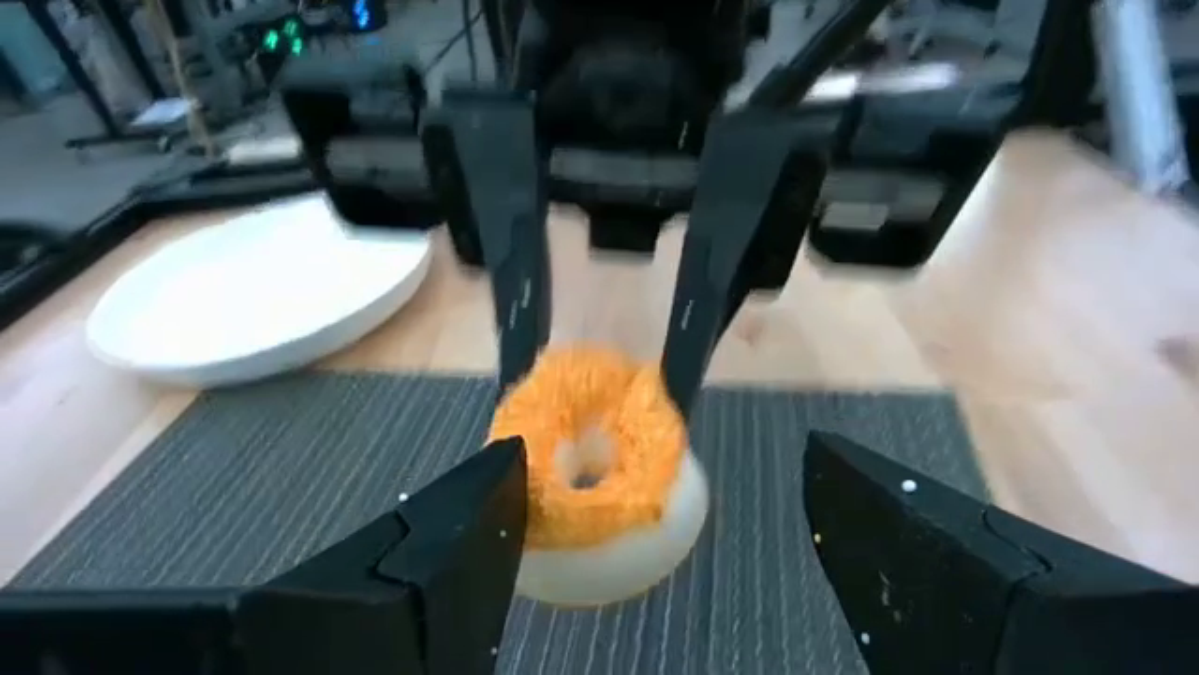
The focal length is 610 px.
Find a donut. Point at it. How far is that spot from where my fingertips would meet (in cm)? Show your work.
Where the fingertips would meet: pixel (660, 450), depth: about 11.0 cm
Donut: pixel (619, 480), depth: about 11.0 cm
Forward = object depth - fingertip depth = 11.0 - 11.0 = 0.0 cm
Right of the fingertips: about -0.7 cm
Down from the fingertips: about 0.6 cm
Distance = sqrt(forward^2 + right^2 + down^2) = sqrt(0.0^2 + (-0.7)^2 + 0.6^2) = 0.9 cm
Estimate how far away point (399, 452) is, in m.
0.262
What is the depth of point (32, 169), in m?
3.563
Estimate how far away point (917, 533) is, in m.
0.072
